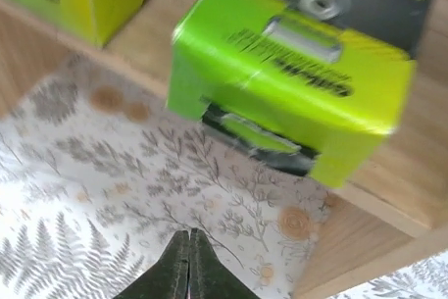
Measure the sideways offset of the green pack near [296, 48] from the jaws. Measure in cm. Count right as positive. 4.5
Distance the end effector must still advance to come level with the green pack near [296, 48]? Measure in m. 0.070
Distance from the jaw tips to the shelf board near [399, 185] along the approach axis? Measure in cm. 5.0
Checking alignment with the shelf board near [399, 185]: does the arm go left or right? right
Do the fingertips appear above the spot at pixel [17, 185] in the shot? no
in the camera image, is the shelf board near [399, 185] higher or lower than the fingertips higher
